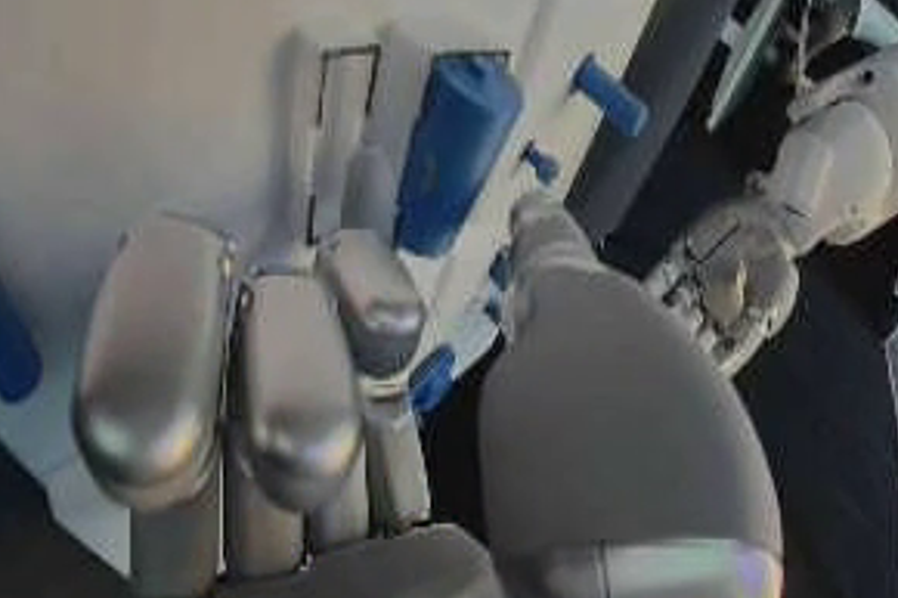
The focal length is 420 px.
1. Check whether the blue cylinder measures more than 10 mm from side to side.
Yes.
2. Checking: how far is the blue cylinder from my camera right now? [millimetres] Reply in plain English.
The camera is separated from the blue cylinder by 131 mm.
